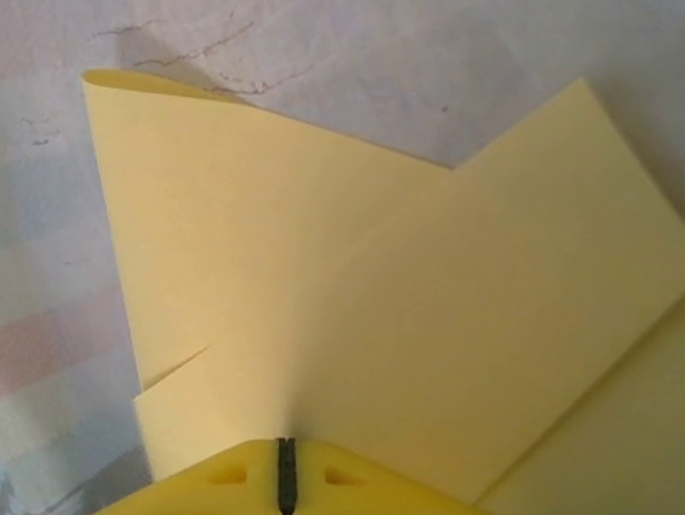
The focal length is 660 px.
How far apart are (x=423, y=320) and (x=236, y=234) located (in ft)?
0.094

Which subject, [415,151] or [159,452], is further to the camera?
[159,452]

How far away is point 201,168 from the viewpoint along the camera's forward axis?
83mm

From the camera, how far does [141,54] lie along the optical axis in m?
0.090

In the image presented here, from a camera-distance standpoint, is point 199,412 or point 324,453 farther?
point 199,412

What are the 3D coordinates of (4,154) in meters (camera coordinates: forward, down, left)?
(0.149, -0.024, 0.081)

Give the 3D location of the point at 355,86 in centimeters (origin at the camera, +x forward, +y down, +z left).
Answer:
(6.4, -1.7, -0.1)

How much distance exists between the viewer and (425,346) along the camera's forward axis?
0.069 meters

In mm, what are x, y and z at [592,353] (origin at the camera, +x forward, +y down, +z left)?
(56, 8, -20)

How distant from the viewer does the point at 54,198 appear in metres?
0.134

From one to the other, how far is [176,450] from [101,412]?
0.044m

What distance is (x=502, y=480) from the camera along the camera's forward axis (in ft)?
0.225

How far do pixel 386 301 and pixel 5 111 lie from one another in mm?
111

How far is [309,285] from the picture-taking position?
0.078 meters

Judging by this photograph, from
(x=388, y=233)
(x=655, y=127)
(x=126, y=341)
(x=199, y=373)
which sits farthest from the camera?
(x=126, y=341)

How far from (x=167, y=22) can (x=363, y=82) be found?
1.36 inches

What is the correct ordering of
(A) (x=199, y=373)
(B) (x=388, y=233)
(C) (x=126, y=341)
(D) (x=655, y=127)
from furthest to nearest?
(C) (x=126, y=341) → (A) (x=199, y=373) → (B) (x=388, y=233) → (D) (x=655, y=127)

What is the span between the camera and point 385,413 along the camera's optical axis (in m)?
0.076

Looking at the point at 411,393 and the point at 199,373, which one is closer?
the point at 411,393

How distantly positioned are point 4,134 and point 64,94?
0.138 feet

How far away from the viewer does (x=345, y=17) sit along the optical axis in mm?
62

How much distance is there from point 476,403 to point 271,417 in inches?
1.43

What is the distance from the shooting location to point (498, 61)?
5.3 centimetres
